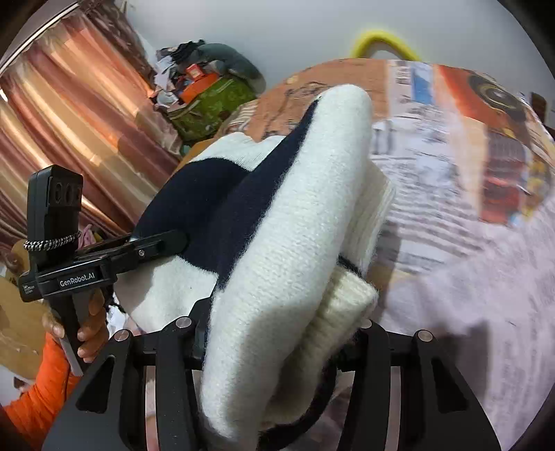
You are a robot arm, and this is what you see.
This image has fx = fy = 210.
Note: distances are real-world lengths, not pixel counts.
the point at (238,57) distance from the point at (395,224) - 1524 mm
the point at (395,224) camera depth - 162 mm
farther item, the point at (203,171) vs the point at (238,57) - the point at (238,57)
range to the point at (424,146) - 196 mm
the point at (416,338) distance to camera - 63 mm
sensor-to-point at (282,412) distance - 65 mm
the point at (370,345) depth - 64 mm
